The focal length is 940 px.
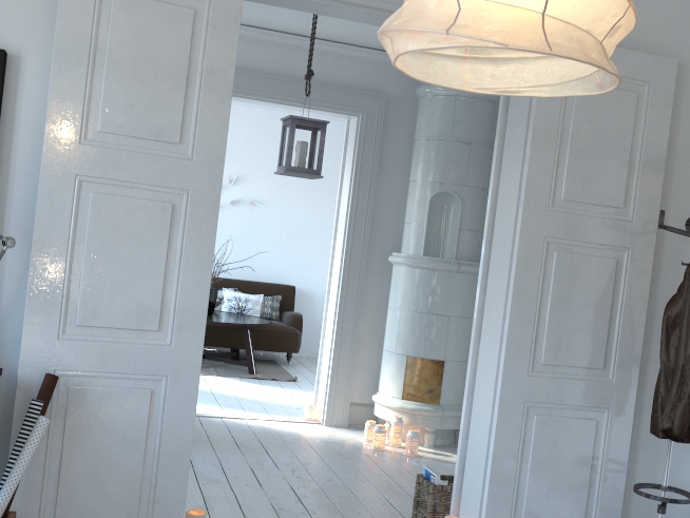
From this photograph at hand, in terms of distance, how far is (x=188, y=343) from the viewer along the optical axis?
365 cm

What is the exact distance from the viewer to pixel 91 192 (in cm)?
348

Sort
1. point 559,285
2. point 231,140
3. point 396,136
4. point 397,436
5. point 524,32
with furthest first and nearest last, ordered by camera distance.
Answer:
point 231,140, point 396,136, point 397,436, point 559,285, point 524,32

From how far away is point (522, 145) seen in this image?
4.06 m

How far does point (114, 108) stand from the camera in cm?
349

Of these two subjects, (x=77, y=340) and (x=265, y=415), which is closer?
(x=77, y=340)

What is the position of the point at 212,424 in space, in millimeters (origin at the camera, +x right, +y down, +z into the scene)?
(-924, 1159, 6565)

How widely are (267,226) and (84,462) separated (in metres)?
7.44

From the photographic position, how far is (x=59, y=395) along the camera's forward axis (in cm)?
348

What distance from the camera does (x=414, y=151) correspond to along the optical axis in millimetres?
6834

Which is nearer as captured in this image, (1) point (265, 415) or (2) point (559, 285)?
(2) point (559, 285)

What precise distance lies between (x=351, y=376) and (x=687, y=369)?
3.53 meters

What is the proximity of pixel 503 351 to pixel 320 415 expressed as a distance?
3293 millimetres

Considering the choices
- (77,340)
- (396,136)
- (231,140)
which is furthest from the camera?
(231,140)

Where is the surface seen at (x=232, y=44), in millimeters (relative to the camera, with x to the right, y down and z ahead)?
(-433, -827, 3651)

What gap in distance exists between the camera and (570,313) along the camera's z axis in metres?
4.04

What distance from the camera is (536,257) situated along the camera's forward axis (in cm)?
399

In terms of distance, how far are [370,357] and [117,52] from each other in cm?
403

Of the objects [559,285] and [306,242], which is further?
[306,242]

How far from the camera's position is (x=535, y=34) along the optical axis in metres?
1.10

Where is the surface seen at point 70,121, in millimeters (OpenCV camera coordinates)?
(-991, -495, 3433)

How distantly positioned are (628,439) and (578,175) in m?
1.21

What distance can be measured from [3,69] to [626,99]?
254 centimetres
